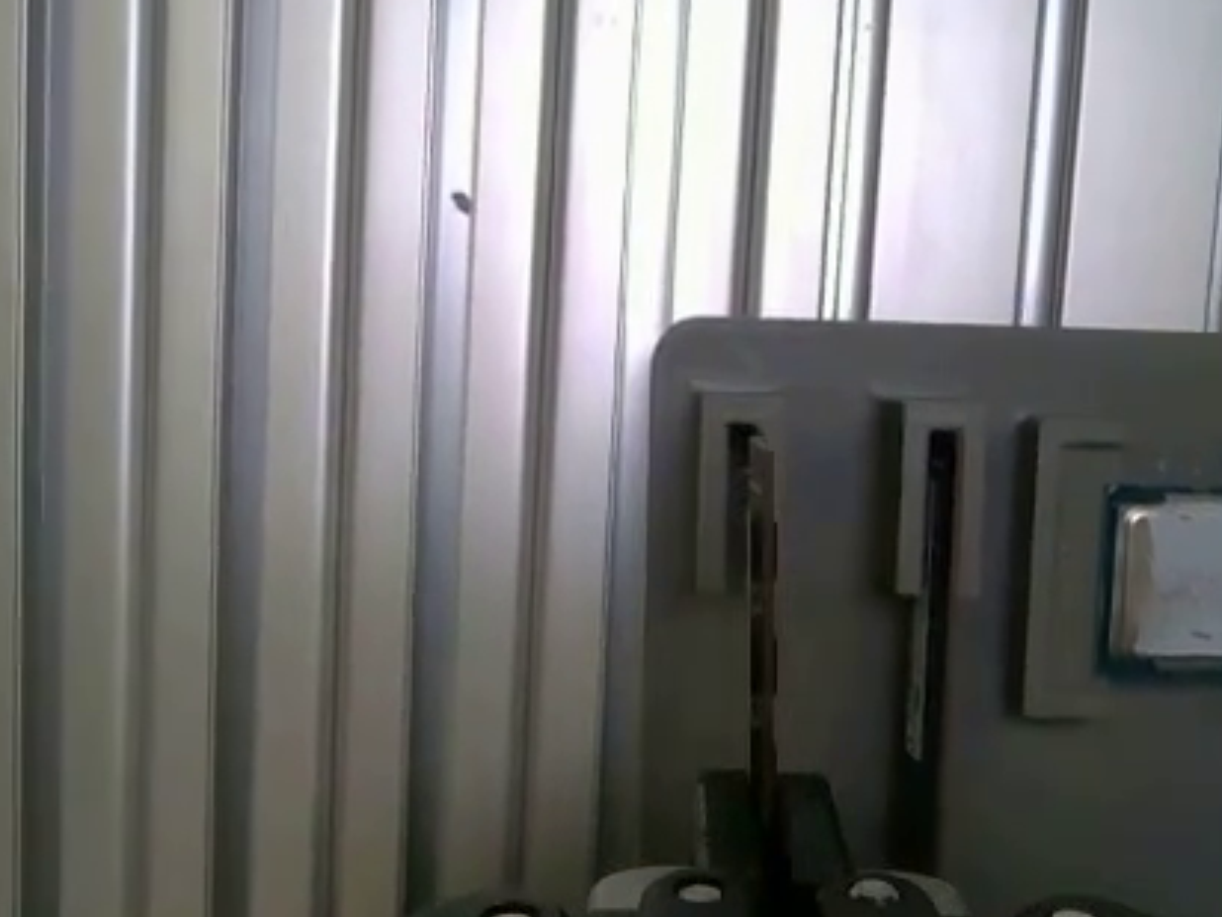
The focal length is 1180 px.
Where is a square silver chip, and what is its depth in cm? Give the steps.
Location: (1196, 556)
Opposite edges: (1191, 668), (1200, 493)
Size in pixels = √((1200 - 1191)² + (668 - 493)²) = 175 px
Actual size ≈ 3.4 cm
Distance from the camera = focal length × actual size / size in pixels = 1180 × 3.4 / 175 = 22.9 cm
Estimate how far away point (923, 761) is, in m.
0.23
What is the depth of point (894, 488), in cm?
22.5
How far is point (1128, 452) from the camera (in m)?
0.23
